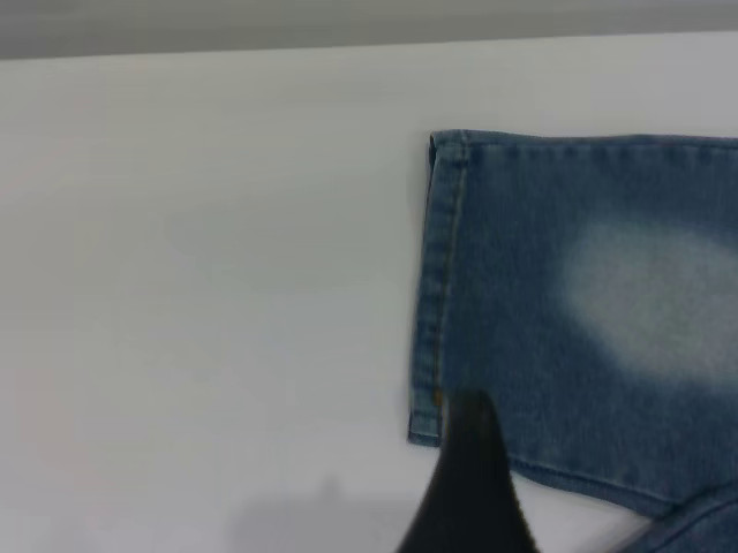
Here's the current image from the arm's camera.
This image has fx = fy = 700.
(1) Answer this for the image: the spot at (x=194, y=432) closer to the camera than the spot at (x=242, y=183)? Return a boolean.
Solution: true
(2) If I'm looking through this camera, how far away is the spot at (x=437, y=199)?
Solution: 16.8 inches
(3) How distant is the spot at (x=22, y=61) from the spot at (x=678, y=490)?
Solution: 18.4 inches
(4) Let me know the depth of the spot at (x=140, y=235).
Solution: 16.5 inches
(5) what depth is the spot at (x=385, y=333) at
Solution: 15.9 inches
(6) Okay, the spot at (x=22, y=61) versus the spot at (x=678, y=490): which one's closer to the camera?
Solution: the spot at (x=678, y=490)
